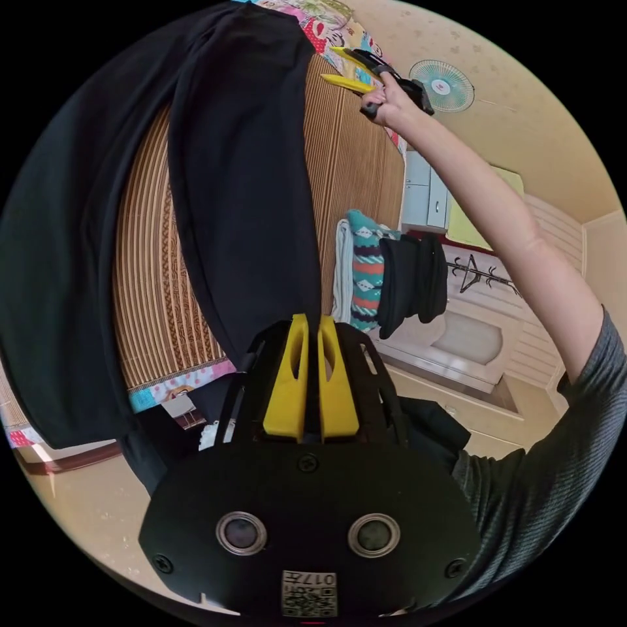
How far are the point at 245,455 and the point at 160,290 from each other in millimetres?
253

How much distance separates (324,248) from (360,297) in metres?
0.17

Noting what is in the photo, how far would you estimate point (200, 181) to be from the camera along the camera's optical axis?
6.63 inches

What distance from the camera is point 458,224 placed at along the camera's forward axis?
1343 mm

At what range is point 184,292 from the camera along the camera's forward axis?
223 millimetres

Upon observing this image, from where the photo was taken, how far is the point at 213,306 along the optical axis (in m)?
0.23

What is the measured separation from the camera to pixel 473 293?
1707 mm

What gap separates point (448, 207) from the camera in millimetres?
1271

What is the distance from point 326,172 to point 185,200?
0.34 m

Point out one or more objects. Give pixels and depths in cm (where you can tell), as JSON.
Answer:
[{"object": "black pants", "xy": [241, 170]}, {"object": "cabinet", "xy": [418, 196], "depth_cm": 138.5}, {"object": "fan", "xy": [444, 85]}]

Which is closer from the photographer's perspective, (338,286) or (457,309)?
(338,286)

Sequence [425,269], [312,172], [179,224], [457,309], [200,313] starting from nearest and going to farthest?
1. [179,224]
2. [200,313]
3. [312,172]
4. [425,269]
5. [457,309]

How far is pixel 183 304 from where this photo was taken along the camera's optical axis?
0.738ft

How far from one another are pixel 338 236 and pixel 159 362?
19.87 inches

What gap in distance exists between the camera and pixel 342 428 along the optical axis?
0.06 metres

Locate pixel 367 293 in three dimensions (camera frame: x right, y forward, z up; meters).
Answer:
(0.140, 0.497, 0.070)

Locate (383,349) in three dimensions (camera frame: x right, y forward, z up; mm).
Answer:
(973, 2588, -448)

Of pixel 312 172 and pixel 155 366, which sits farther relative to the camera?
pixel 312 172
